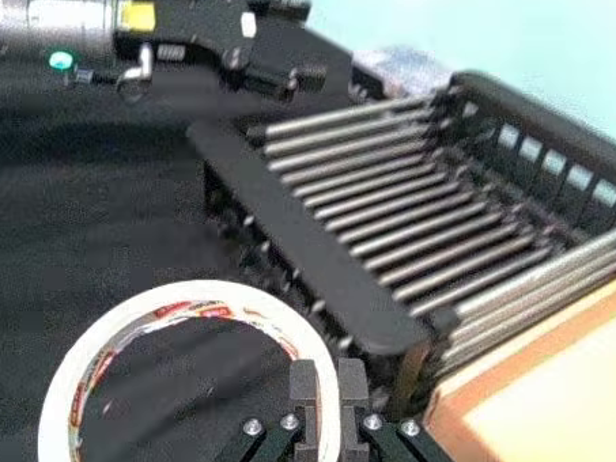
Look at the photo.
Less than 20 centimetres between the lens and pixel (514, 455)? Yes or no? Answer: no
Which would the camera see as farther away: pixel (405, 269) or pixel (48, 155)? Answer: pixel (48, 155)
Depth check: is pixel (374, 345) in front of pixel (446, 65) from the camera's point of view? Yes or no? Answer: yes
